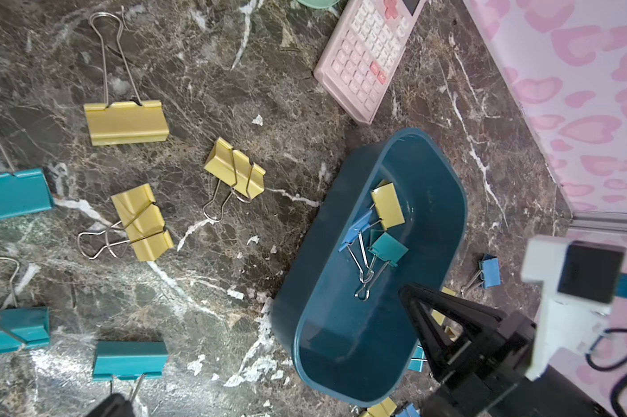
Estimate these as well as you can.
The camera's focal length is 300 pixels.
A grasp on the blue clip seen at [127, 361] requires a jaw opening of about 30 millimeters.
